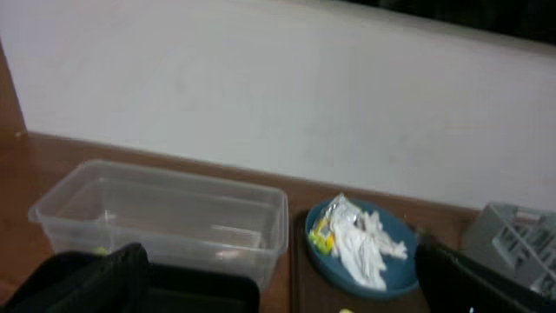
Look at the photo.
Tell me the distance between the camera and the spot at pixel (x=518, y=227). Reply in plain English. Somewhere near 23 inches.
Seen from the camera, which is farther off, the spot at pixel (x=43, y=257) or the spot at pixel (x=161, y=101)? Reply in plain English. I'd go with the spot at pixel (x=161, y=101).
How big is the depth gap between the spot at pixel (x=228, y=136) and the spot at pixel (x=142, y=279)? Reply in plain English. Something like 21 inches.
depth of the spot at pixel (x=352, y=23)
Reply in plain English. It's about 20 inches away.
